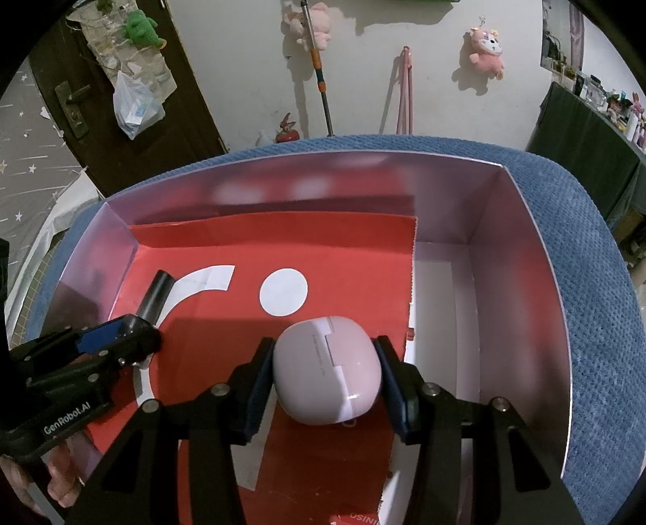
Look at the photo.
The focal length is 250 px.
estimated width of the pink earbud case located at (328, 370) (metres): 0.043
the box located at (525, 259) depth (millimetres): 77
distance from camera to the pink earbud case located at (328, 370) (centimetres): 8.8
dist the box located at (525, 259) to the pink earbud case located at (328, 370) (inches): 3.6
